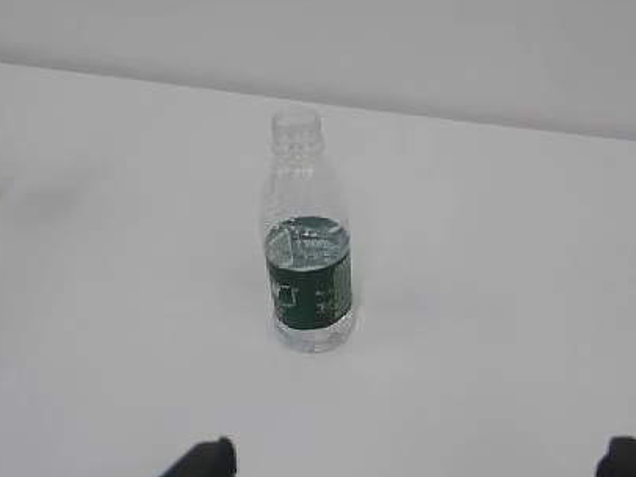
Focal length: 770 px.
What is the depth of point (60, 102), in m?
0.77
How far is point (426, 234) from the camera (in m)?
0.66
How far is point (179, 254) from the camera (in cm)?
61.9
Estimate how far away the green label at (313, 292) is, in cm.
53.3
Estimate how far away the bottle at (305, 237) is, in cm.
53.6
